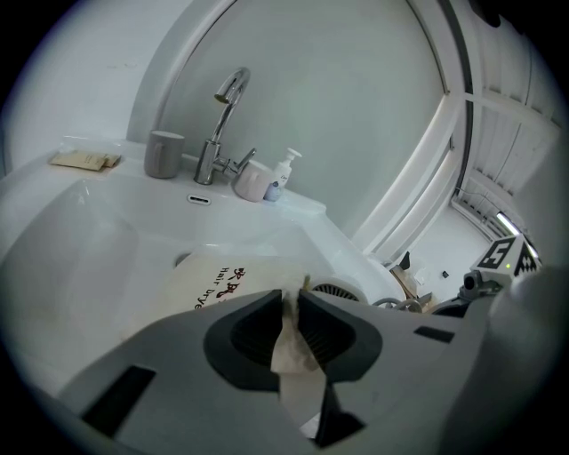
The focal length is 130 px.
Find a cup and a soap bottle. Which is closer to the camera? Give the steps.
Cup: pixel (253, 182), depth ≈ 32.2 cm
Soap bottle: pixel (283, 170), depth ≈ 37.2 cm
Depths: 32.2 < 37.2
Closer: cup
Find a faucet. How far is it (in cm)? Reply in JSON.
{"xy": [214, 163], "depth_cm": 28.1}
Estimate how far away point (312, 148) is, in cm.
56.2
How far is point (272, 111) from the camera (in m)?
0.41
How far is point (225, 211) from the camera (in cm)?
32.3
